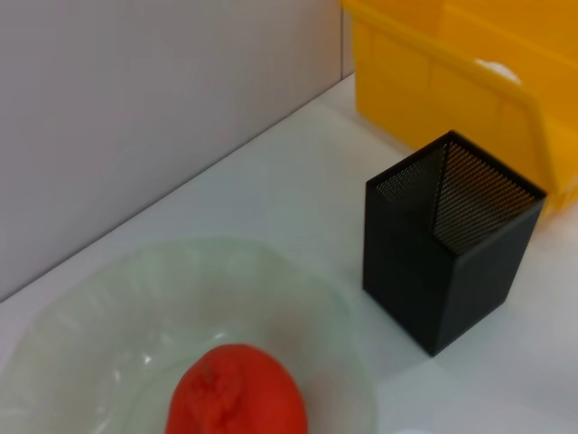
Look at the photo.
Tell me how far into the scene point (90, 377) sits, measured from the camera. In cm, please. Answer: 35.7 centimetres
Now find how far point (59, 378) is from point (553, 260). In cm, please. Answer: 34.7 centimetres
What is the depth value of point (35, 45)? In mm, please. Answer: 332 millimetres
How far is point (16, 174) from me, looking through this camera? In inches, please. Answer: 14.5 inches
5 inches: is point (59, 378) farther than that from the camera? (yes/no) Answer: Yes
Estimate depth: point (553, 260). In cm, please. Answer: 40.3 centimetres
